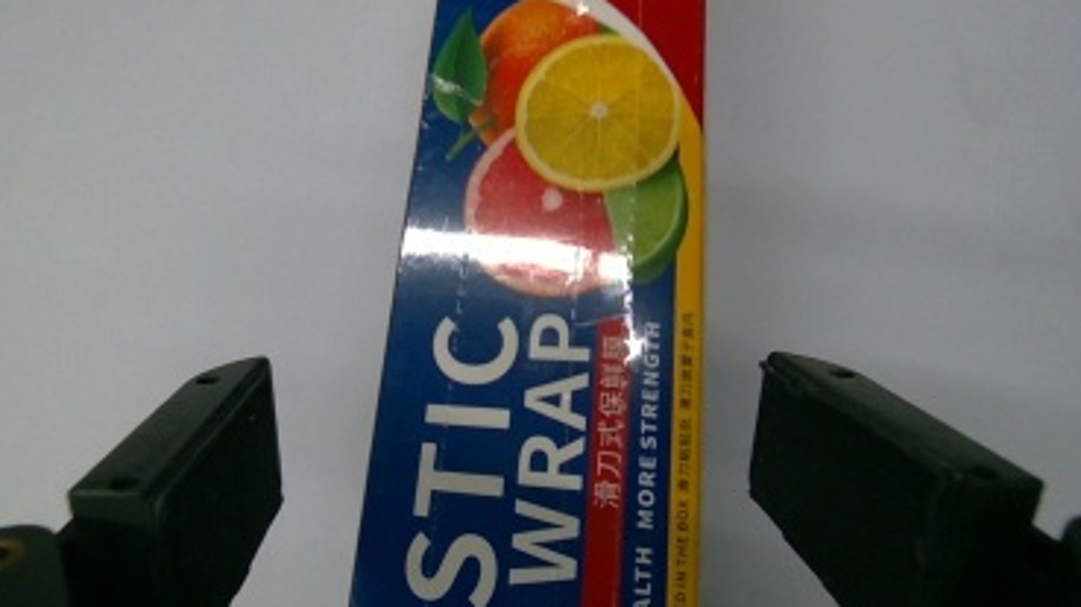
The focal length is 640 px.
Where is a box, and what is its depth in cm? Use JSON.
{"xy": [531, 376], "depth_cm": 10.2}
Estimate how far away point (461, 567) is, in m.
0.096
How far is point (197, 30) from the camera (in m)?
0.209
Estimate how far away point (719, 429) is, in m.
0.154
